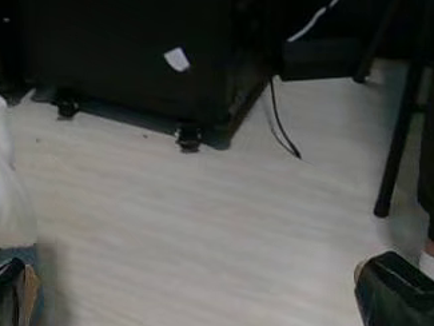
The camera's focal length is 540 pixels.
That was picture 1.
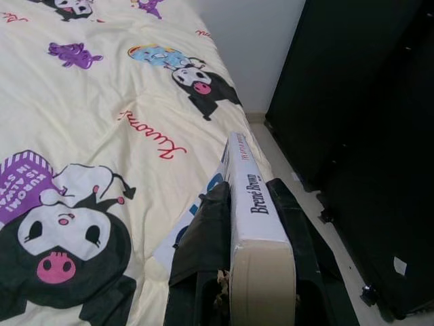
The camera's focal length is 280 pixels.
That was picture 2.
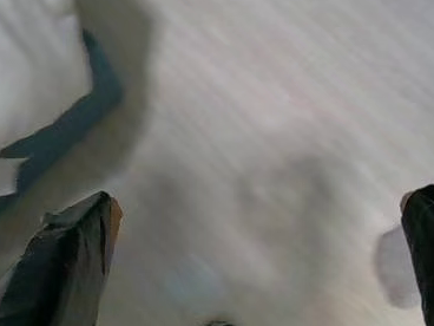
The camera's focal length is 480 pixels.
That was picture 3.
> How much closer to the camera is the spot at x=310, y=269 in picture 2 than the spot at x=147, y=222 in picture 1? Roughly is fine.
83 cm.
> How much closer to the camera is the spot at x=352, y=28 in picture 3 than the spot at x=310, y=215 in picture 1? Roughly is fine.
21 cm.
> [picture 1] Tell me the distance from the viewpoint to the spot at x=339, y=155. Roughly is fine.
107 cm.
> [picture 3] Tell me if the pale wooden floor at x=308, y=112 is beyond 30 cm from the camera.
Yes.
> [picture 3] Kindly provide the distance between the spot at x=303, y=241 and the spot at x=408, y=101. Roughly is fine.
26 cm.
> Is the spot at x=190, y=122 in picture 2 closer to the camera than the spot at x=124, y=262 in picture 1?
Yes.
